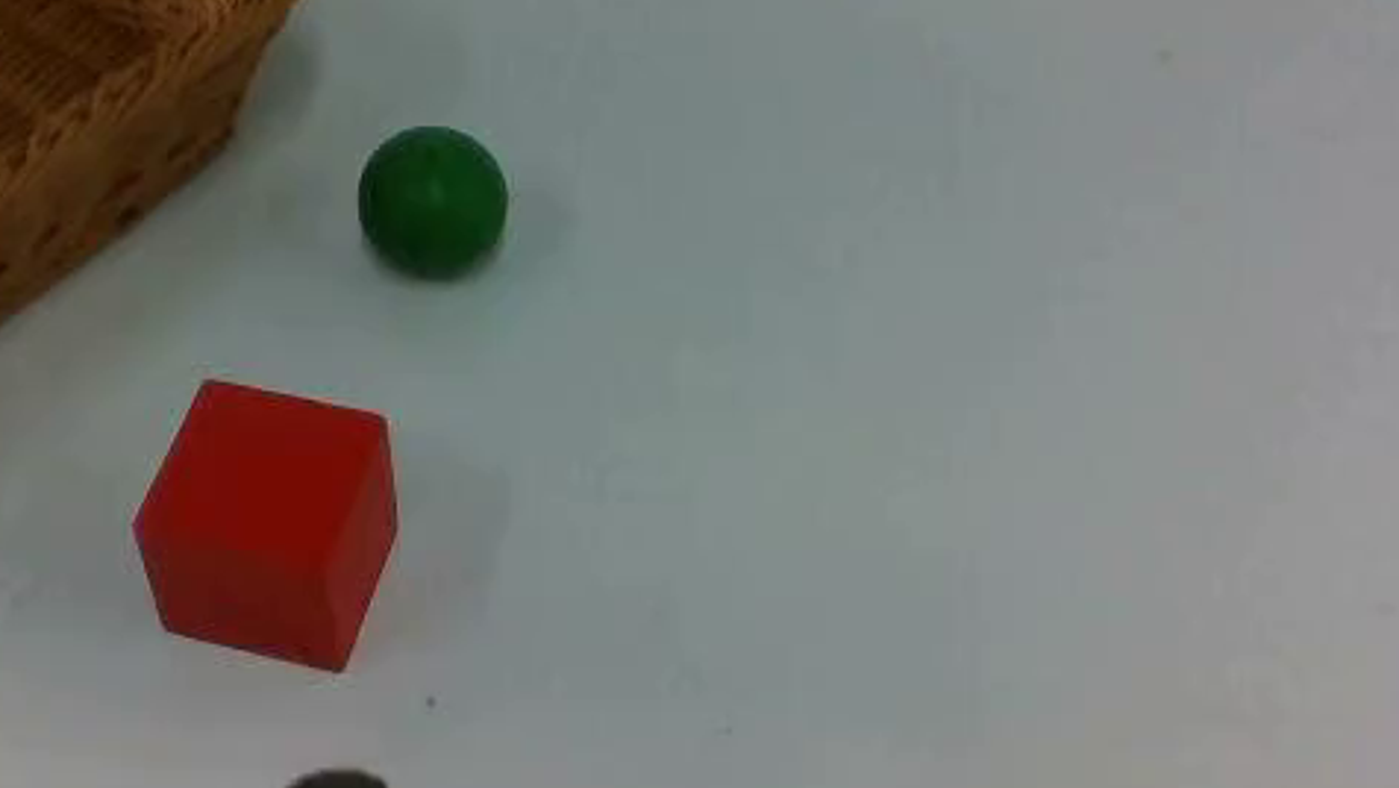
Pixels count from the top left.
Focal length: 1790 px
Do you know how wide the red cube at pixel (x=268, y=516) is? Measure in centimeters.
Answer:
Looks like 6.4 cm.
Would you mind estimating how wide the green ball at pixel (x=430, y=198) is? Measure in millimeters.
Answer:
Approximately 43 mm.
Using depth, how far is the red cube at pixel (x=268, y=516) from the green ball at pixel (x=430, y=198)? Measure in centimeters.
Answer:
About 13.0 cm apart.
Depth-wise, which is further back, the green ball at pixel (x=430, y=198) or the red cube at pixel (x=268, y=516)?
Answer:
the green ball
